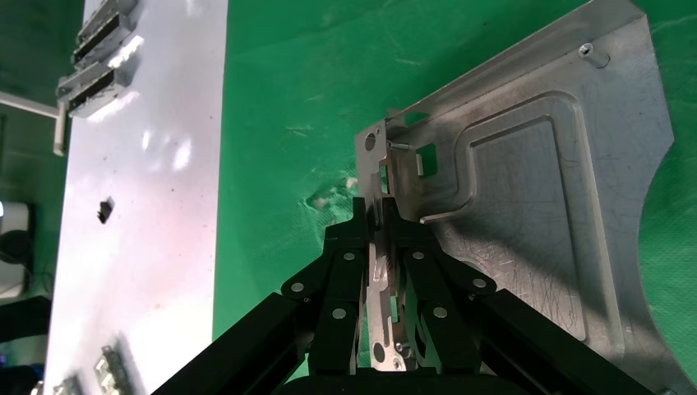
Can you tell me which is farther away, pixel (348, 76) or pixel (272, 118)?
pixel (272, 118)

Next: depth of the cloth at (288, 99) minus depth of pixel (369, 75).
38 mm

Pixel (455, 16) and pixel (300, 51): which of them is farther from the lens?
pixel (300, 51)

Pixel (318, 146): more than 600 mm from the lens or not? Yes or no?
no

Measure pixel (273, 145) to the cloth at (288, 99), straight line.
35 mm

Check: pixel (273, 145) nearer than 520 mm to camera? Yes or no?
yes

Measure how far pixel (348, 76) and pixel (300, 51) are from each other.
50 mm

